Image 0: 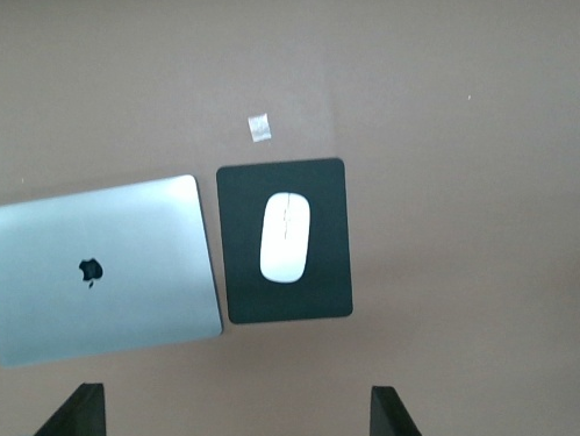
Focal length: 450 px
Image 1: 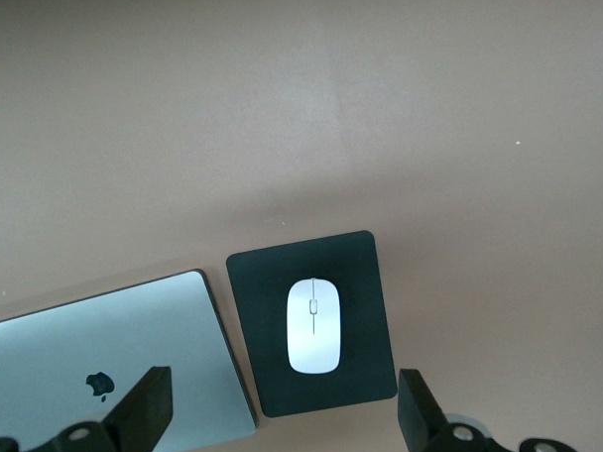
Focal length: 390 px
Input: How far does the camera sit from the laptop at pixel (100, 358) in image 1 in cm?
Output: 43.2
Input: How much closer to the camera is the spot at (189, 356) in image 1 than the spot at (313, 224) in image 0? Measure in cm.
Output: 15.1
